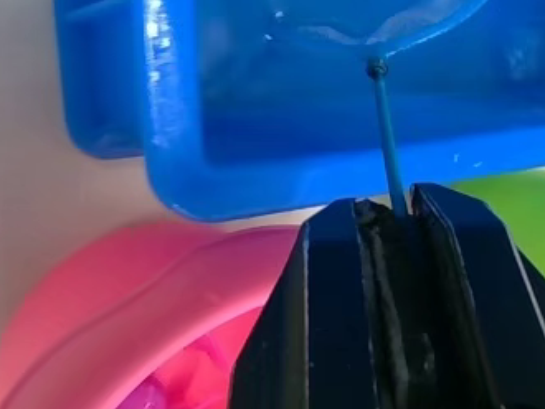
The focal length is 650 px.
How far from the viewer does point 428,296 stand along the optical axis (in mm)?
68

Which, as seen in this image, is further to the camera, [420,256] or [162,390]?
[162,390]

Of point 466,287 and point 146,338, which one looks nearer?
point 466,287

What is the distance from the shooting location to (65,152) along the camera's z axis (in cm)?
16.8

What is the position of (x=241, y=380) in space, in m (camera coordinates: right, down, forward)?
(-0.003, 0.017, 0.063)

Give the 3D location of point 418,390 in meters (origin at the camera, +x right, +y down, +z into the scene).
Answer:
(0.014, 0.018, 0.060)

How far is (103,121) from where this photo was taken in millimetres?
167

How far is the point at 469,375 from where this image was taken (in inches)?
2.31

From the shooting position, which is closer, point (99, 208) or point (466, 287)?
point (466, 287)

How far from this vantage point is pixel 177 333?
5.01 inches

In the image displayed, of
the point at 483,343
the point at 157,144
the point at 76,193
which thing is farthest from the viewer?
the point at 76,193

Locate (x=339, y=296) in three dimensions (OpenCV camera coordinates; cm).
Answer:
(0.7, 0.9, 6.5)

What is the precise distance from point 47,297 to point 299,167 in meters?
0.080

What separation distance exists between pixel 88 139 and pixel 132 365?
0.217 feet

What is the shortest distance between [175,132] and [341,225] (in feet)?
0.165

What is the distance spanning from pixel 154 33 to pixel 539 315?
0.264ft

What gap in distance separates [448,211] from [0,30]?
12.6cm

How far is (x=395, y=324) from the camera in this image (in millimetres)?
65

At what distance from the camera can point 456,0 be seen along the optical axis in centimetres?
19.5

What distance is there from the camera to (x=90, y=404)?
0.120m

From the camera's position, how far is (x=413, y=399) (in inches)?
2.37

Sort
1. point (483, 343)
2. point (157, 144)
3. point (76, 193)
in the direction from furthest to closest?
point (76, 193)
point (157, 144)
point (483, 343)
